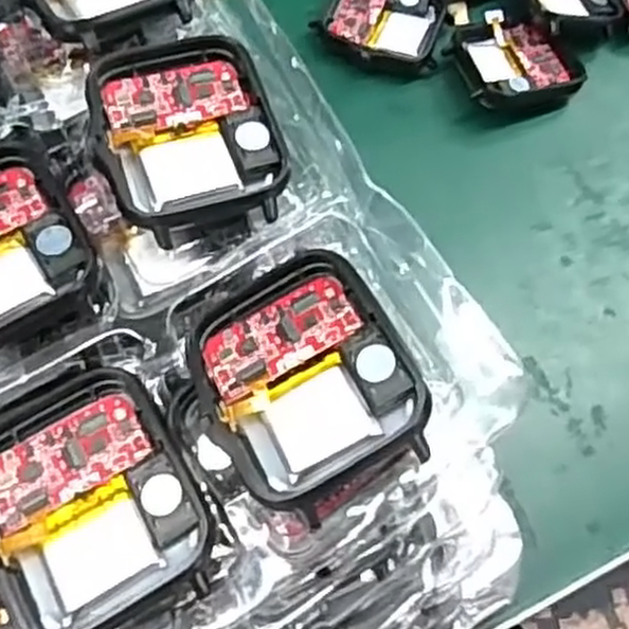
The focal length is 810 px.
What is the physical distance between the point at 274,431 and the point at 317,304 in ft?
0.085

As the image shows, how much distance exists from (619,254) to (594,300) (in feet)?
0.066

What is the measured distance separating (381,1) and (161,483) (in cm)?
21.6

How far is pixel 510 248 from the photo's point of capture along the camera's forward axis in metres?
0.274

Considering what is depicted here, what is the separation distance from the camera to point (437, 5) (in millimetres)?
299

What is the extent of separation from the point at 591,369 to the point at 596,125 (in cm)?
9.3

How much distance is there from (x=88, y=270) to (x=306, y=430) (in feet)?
0.175

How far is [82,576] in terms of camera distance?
148mm

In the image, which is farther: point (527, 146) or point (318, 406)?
point (527, 146)

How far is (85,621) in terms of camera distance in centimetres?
14.4

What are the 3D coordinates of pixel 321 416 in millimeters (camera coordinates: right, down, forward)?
(1, 19, 153)

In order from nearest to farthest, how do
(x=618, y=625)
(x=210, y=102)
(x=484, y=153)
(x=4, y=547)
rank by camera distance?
(x=4, y=547) → (x=210, y=102) → (x=484, y=153) → (x=618, y=625)

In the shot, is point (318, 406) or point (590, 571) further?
point (590, 571)

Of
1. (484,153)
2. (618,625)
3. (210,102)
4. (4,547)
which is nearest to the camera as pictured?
(4,547)

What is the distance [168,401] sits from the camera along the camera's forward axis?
6.14 inches

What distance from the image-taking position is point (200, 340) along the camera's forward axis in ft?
0.531

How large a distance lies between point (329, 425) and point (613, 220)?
0.172m

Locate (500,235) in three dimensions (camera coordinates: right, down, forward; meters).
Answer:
(0.063, -0.027, 0.277)

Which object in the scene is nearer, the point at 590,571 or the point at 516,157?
the point at 590,571

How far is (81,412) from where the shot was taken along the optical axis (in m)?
0.159

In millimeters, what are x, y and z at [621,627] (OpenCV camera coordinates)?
(337, 342, 928)

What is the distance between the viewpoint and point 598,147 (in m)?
0.291

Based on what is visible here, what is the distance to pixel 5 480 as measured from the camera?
0.503ft
